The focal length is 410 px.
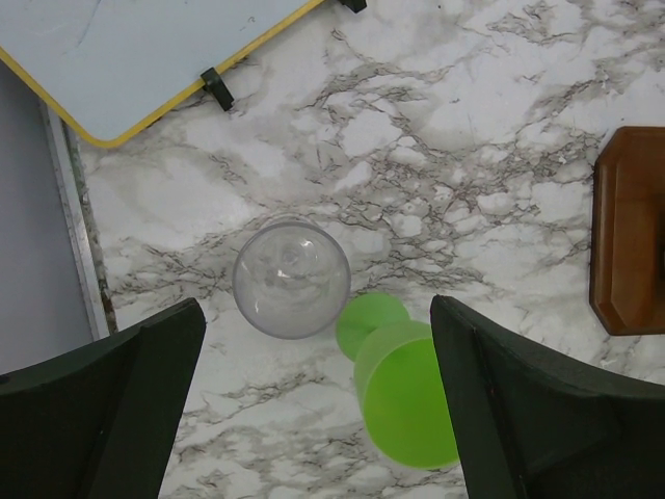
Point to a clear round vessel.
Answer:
(292, 277)

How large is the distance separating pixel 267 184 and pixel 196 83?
0.338 ft

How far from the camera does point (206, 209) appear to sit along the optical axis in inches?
14.90

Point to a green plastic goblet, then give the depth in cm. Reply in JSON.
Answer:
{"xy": [407, 395], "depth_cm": 24.2}

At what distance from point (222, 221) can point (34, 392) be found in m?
0.323

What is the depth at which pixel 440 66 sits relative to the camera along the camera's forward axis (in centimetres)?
39.1

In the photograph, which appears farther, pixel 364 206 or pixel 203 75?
pixel 364 206

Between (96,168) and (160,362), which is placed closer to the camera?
(160,362)

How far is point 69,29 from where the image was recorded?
0.950 feet

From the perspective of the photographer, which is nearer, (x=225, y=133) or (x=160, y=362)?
(x=160, y=362)

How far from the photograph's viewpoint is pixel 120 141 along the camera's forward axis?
0.339 meters

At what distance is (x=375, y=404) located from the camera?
239 mm

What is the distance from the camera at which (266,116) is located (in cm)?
37.7

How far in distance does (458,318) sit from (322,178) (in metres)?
0.288

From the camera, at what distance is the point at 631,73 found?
41.3 centimetres

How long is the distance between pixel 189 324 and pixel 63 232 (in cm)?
32.7

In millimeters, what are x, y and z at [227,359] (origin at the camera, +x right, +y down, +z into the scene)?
(-105, 100, 392)

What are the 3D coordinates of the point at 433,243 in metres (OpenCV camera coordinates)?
(0.097, -0.011, 0.405)

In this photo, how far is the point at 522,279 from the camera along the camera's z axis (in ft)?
1.370
